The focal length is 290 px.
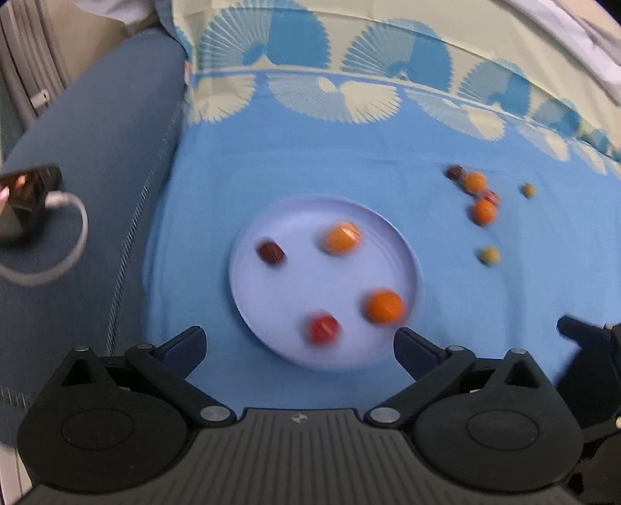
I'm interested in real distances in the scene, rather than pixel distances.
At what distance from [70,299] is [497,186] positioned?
601 mm

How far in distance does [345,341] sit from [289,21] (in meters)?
0.557

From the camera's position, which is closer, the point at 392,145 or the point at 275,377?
the point at 275,377

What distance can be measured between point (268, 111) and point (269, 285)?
13.68 inches

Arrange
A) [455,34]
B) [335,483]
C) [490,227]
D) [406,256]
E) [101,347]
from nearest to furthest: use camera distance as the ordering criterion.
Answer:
[335,483] → [101,347] → [406,256] → [490,227] → [455,34]

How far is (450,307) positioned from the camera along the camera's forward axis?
296 mm

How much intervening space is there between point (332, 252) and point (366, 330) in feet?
0.305

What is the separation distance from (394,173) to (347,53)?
1.000 ft

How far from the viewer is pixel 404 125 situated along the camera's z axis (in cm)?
47.4

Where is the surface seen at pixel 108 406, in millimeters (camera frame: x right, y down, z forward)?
(-48, 36, 52)

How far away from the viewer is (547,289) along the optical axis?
31.0 cm

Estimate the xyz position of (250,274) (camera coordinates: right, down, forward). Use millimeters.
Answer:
(-53, 15, 292)

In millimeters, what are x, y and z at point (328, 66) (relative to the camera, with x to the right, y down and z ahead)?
(54, -398, 496)

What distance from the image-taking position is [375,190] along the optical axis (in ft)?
1.267

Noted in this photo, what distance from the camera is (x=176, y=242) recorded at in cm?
31.3

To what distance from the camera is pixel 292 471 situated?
43mm

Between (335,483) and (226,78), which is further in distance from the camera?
(226,78)

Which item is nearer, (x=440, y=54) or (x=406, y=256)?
(x=406, y=256)

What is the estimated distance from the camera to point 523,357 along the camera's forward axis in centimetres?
7.6

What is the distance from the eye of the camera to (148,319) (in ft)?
0.841

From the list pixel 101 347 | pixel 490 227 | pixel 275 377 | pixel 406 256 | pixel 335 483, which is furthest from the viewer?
pixel 490 227

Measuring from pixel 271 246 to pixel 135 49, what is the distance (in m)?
0.442

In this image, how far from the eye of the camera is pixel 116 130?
0.827 ft
